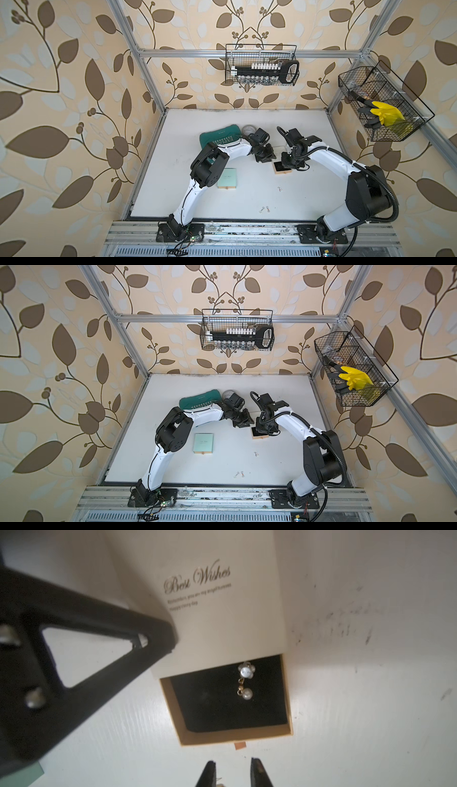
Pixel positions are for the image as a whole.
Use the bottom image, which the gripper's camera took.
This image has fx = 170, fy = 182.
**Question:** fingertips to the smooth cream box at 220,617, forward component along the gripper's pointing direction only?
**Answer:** roughly 0.043 meters

